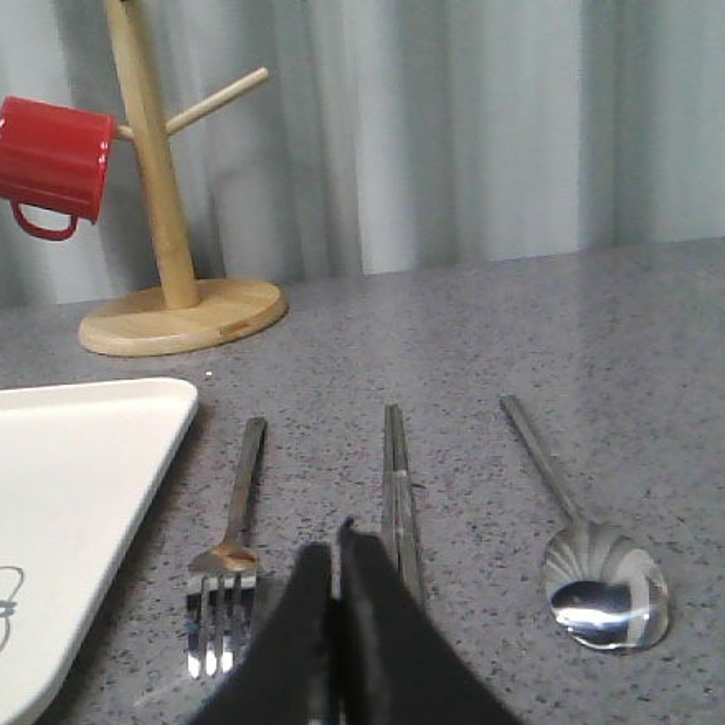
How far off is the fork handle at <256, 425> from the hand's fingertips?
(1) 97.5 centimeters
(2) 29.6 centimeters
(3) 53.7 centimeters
2
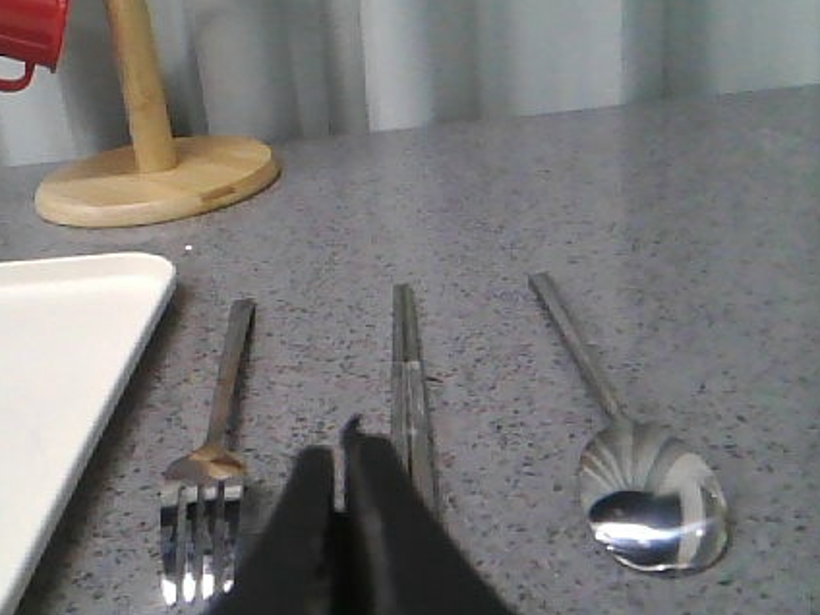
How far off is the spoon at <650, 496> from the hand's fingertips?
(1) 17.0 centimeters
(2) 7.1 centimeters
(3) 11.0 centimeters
1
